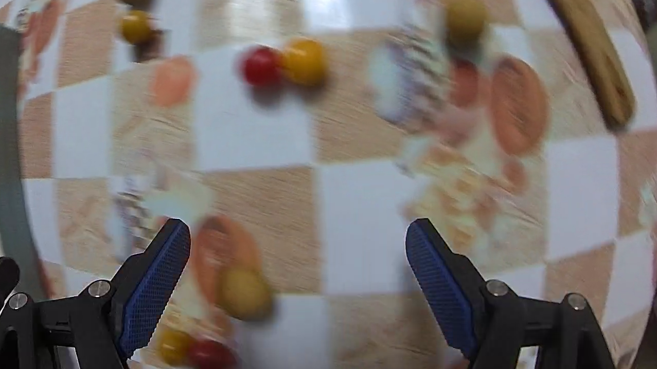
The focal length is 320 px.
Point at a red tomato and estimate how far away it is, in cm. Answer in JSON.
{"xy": [260, 63], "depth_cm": 14.2}
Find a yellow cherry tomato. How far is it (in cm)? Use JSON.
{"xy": [303, 56], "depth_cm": 13.8}
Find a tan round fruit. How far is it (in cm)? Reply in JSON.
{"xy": [246, 295], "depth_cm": 13.0}
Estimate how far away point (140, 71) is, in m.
0.172
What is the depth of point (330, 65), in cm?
15.3
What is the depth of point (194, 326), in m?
0.155
